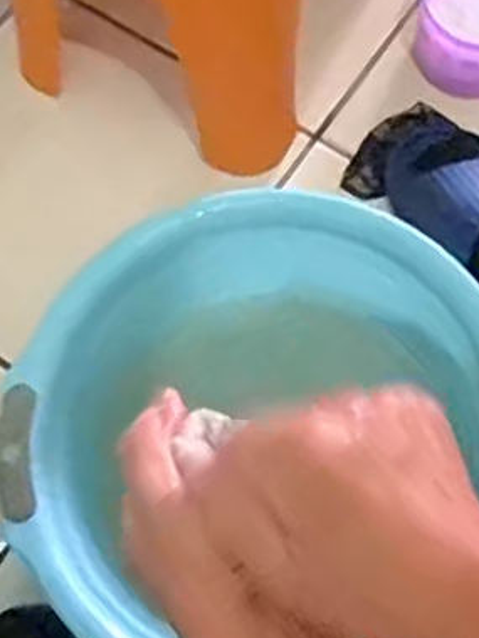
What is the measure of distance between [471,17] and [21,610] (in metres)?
0.588

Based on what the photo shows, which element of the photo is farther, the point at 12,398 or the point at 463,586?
the point at 12,398

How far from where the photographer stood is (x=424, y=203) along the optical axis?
83.2cm

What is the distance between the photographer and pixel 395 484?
355 millimetres

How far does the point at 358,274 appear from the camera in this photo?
0.717 metres

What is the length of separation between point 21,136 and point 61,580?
0.404 meters

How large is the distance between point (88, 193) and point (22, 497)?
0.318 m

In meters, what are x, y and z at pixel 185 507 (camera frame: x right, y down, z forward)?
(-0.020, 0.070, 0.389)

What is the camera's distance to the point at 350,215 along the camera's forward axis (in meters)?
0.704

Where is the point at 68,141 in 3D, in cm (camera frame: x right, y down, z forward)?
(-14.8, -15.5, 87.6)

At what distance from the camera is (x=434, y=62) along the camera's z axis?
837 mm

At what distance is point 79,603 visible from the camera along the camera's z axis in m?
0.629

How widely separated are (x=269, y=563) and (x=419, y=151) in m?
0.539

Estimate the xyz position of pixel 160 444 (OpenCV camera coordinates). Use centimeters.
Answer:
(-3.2, 5.0, 42.6)

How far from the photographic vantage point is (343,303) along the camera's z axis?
2.408 ft

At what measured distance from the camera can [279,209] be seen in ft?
2.325

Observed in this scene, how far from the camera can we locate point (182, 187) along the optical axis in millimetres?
874

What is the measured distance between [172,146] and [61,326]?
25.3 cm

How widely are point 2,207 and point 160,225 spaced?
235 millimetres
